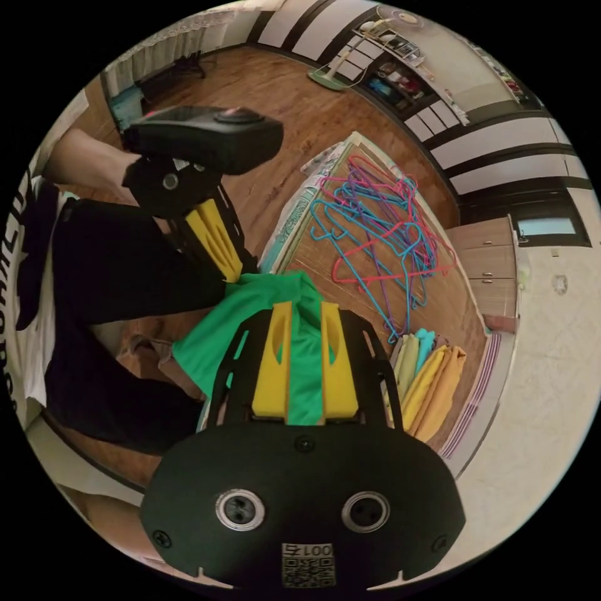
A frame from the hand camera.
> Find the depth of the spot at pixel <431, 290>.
53 centimetres.
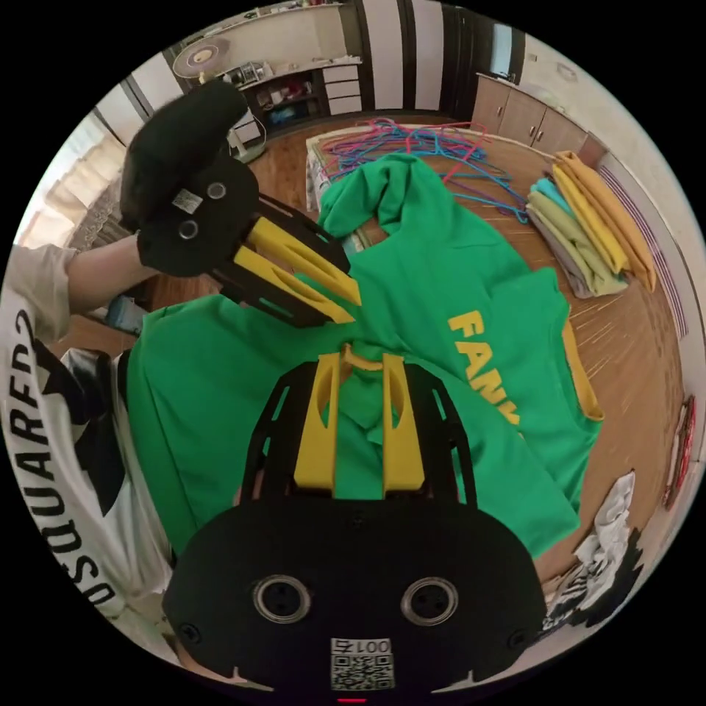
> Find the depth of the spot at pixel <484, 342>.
23 centimetres.
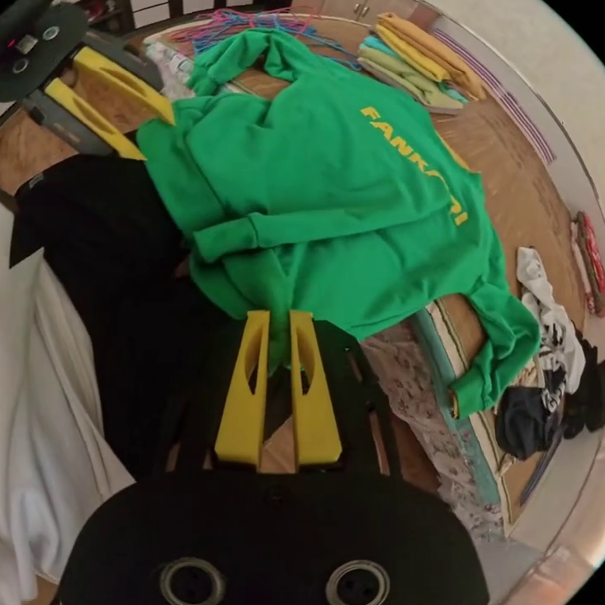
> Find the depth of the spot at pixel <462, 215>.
36 centimetres.
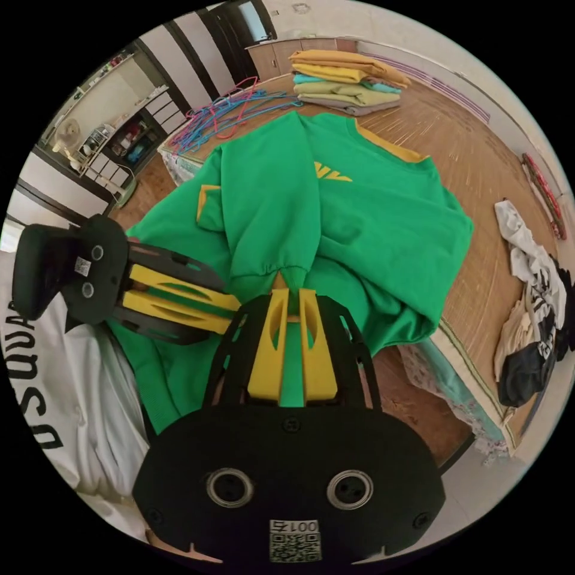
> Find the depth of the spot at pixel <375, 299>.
19 centimetres.
